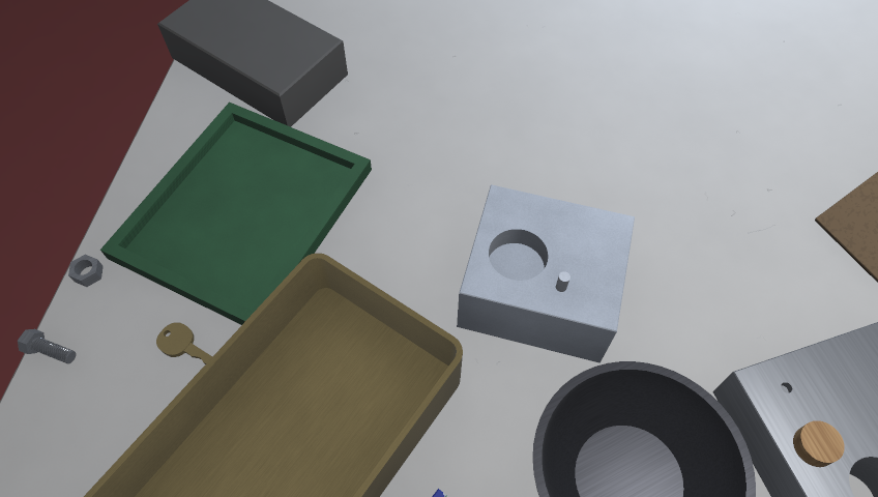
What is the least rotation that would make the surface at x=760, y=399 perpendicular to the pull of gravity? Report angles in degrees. 0 deg.
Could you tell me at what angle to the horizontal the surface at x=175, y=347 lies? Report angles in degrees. 1 deg.
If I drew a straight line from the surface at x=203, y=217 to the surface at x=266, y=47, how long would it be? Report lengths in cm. 12.8 centimeters.
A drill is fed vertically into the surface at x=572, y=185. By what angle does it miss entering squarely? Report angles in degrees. 0 deg.
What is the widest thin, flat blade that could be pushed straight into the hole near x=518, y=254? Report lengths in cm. 3.3 centimeters.
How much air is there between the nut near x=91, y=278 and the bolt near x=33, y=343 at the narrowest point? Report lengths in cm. 3.5 centimeters.
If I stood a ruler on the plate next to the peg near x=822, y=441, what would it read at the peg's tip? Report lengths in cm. 0.9 centimeters.
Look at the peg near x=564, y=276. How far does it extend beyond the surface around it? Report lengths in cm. 1.2 centimeters.
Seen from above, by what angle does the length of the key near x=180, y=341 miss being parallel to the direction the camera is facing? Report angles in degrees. 59 deg.
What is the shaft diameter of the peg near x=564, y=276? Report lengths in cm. 0.6 centimeters.
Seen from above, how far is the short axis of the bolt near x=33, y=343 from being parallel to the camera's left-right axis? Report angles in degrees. 70 deg.
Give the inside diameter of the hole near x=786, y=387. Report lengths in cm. 0.6 centimeters.
